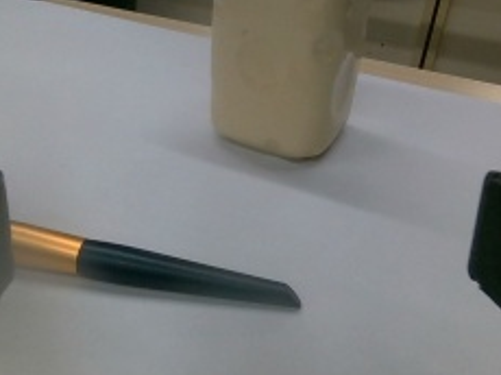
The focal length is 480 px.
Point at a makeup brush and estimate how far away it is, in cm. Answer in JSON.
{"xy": [49, 249], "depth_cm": 21.1}
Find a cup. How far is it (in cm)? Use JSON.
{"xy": [292, 3], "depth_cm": 24.9}
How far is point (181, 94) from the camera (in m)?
0.39
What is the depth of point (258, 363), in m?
0.18
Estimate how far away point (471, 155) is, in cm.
30.7
